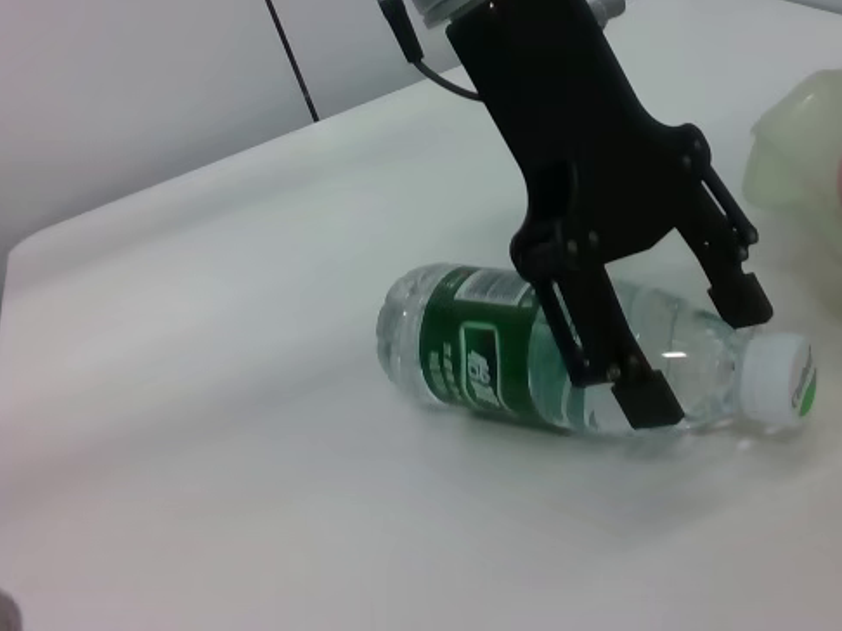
- If the white cap near x=778, y=366 should be pushed away from the bottle near x=463, y=331, do the fingers go on its left or right side in the camera image? Format: JSON
- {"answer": "left"}
- To swap the places of the bottle near x=463, y=331 and the white cap near x=778, y=366, which way in the image must the white cap near x=778, y=366 move, right or left? Format: JSON
- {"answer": "left"}
